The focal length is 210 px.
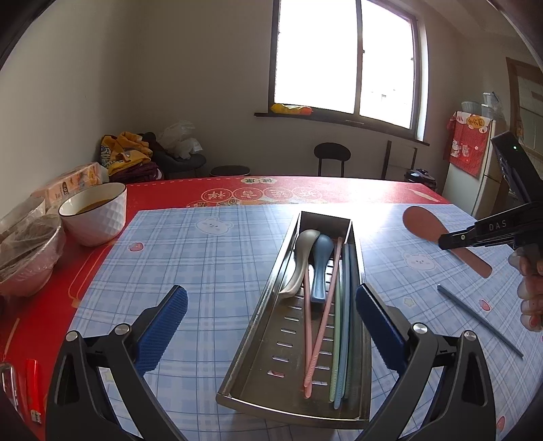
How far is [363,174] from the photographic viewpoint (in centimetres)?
145.1

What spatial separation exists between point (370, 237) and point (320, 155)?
104.9 centimetres

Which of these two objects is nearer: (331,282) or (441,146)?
(331,282)

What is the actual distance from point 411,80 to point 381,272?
2072 millimetres

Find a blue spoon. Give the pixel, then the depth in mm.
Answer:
(321, 267), 254 mm

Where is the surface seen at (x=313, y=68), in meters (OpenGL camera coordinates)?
(0.306, 1.107, -1.145)

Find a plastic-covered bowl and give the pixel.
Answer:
(26, 257)

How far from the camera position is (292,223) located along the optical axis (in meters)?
0.28

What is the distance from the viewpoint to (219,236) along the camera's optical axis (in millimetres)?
320

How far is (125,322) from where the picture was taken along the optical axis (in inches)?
6.50

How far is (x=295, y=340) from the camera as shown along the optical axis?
0.17 m

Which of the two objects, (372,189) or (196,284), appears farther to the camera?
(372,189)

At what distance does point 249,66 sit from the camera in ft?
3.23

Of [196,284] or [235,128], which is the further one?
[235,128]

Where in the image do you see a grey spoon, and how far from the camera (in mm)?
(300, 261), 259 mm

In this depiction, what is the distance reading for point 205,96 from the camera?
3.361 ft

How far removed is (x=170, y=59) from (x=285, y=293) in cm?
139.7

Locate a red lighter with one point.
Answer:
(34, 389)

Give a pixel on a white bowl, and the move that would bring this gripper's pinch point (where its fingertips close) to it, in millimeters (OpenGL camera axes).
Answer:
(95, 213), offset (-266, 53, -105)

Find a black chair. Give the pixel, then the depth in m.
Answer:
(331, 156), 1.260 m

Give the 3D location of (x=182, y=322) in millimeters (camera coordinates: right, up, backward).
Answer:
(-87, -96, -181)

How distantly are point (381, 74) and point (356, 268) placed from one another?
6.020 feet

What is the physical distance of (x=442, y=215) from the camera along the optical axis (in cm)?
45.1
